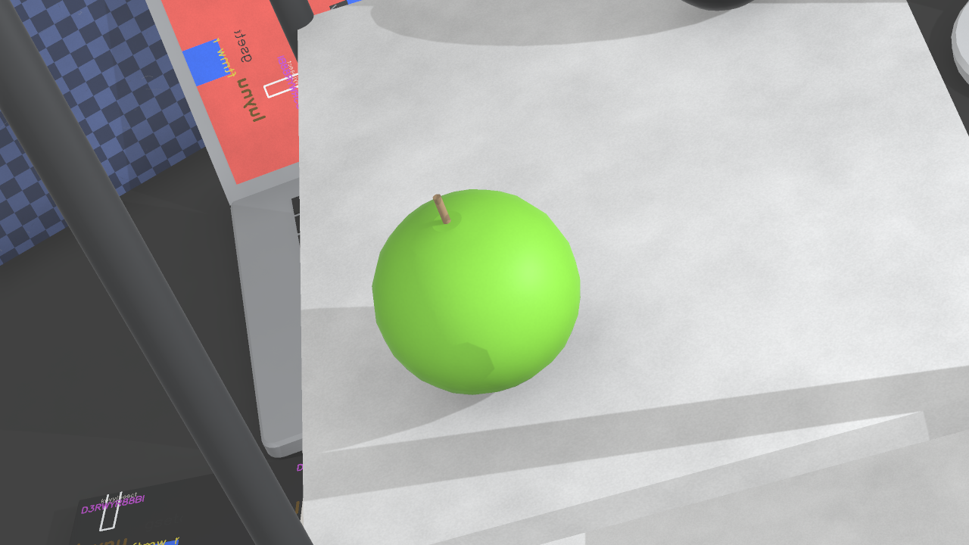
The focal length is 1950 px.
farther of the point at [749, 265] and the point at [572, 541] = point at [572, 541]
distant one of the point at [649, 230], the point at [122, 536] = point at [122, 536]
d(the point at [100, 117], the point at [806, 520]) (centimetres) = 57.0
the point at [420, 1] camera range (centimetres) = 80.7
